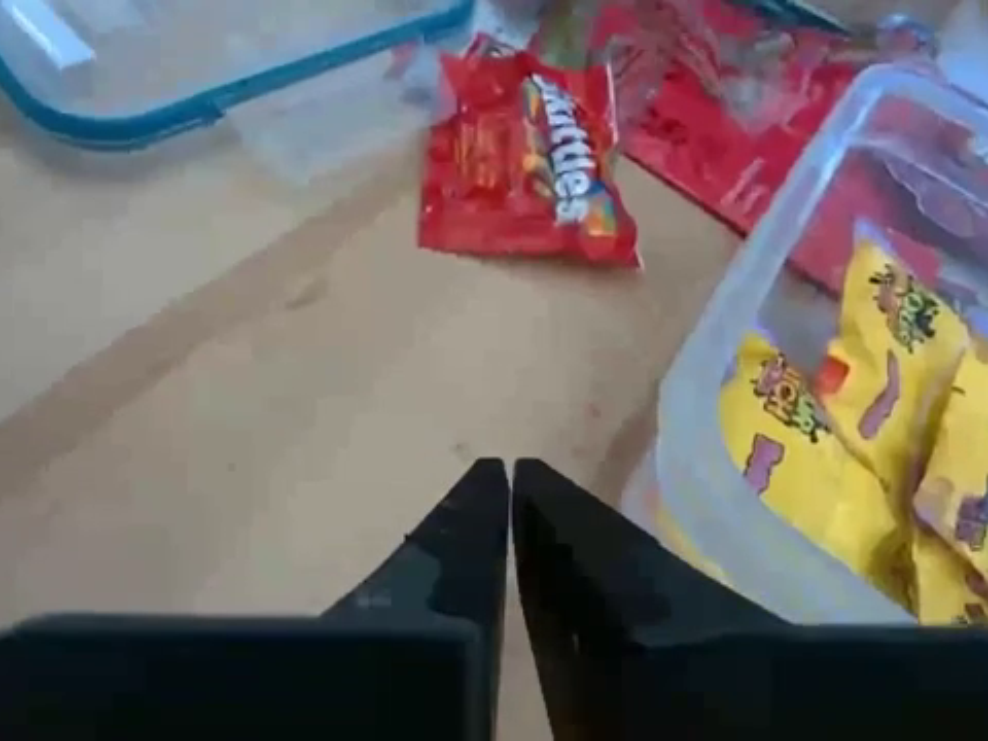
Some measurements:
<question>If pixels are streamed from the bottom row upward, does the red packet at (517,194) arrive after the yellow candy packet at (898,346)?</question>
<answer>yes</answer>
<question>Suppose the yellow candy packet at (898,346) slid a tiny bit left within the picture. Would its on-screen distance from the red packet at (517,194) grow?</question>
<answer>no</answer>
